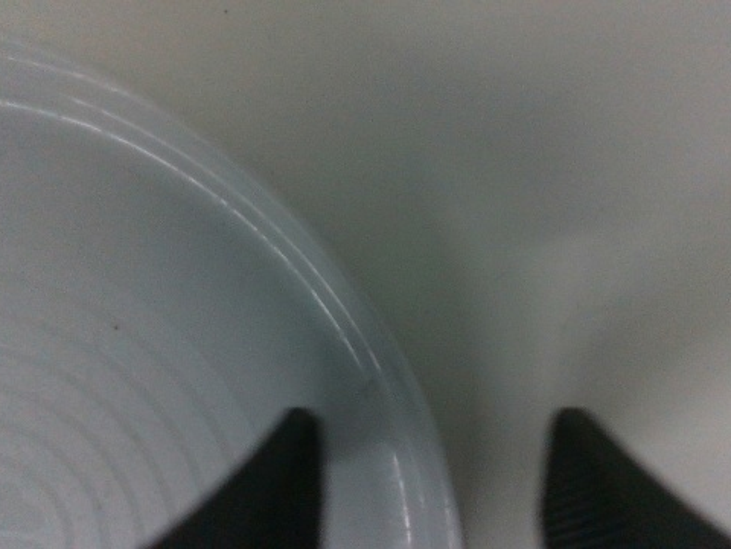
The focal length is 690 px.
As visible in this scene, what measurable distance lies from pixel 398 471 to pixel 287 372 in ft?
0.100

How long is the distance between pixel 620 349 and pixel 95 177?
10.7cm

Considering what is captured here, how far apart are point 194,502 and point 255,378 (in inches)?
2.12

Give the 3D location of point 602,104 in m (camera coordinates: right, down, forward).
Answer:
(0.044, -0.031, 0.126)

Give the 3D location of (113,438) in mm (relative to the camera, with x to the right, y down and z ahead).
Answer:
(-52, 34, 146)

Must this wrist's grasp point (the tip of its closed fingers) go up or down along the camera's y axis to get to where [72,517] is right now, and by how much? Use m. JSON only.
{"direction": "down", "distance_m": 0.020}

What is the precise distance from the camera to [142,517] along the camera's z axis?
0.148m

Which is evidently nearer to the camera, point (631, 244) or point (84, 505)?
point (631, 244)

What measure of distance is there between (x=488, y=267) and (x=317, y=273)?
1.31 inches

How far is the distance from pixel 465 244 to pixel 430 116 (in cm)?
2.5

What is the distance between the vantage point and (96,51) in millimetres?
138

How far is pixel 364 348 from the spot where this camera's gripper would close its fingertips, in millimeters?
27

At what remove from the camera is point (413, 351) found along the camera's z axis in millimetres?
137

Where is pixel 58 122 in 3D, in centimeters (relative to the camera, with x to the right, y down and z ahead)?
(-5.9, -2.9, 13.6)

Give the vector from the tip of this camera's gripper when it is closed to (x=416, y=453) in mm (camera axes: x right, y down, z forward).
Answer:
(-2, 5, 20)

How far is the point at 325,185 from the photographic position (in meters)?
0.135

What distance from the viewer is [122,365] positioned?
0.466 ft

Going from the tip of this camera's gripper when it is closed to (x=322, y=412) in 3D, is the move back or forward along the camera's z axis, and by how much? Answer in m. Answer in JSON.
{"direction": "forward", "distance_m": 0.019}

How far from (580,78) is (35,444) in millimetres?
132

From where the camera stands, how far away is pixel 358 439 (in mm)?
139

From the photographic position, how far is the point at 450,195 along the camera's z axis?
0.434 feet

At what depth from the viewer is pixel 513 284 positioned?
13.3 cm

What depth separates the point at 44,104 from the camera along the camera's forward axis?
13.5cm
